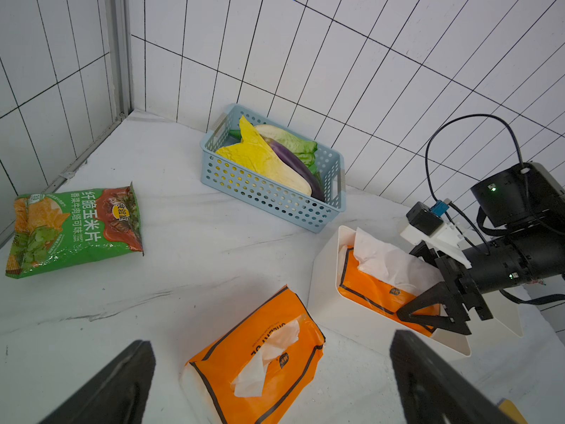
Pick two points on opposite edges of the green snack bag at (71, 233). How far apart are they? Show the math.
Physical size: about 9.9 cm
Edges: (67, 192), (74, 264)
Apparent size = sqrt((74 - 67)^2 + (264 - 192)^2) = 72 px
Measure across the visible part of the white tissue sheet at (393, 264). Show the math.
Physical size: about 4.9 cm
Edges: (385, 282), (401, 250)
Apparent size = sqrt((401 - 385)^2 + (282 - 250)^2) = 36 px
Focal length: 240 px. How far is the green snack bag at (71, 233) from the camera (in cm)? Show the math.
Distance from the camera = focal length * physical size / apparent size = 240 * 9.9 / 72 = 33.0 cm
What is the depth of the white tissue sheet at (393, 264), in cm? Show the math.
Distance from the camera = focal length * physical size / apparent size = 240 * 4.9 / 36 = 32.7 cm
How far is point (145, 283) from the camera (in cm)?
32.5
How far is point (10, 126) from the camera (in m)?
0.319
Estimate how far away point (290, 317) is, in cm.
28.2
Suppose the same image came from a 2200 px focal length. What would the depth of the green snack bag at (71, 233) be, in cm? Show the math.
Distance from the camera = focal length * physical size / apparent size = 2200 * 9.9 / 72 = 302.5 cm
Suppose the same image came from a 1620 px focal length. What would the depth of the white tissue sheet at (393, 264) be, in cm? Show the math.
Distance from the camera = focal length * physical size / apparent size = 1620 * 4.9 / 36 = 220.5 cm
